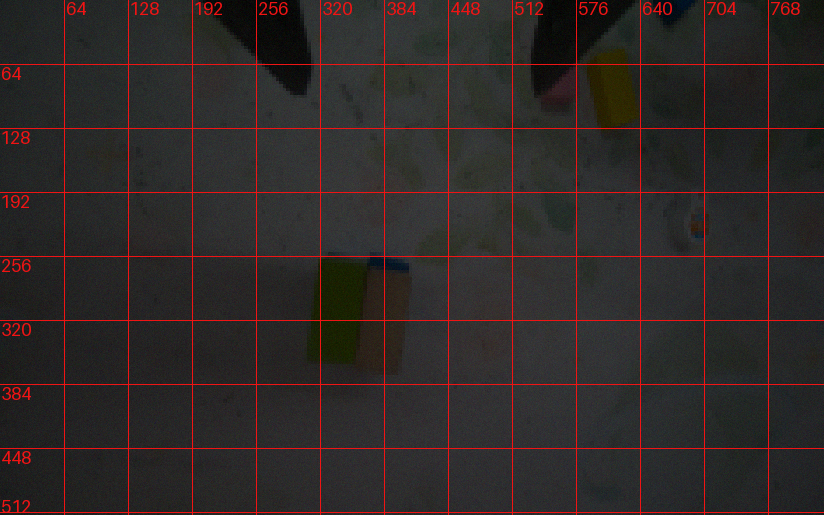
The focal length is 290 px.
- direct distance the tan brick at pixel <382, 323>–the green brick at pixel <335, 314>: 30 millimeters.
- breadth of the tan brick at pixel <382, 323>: 29 millimeters.
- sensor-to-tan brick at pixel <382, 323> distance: 184 millimeters.
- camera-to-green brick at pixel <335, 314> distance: 180 millimeters.
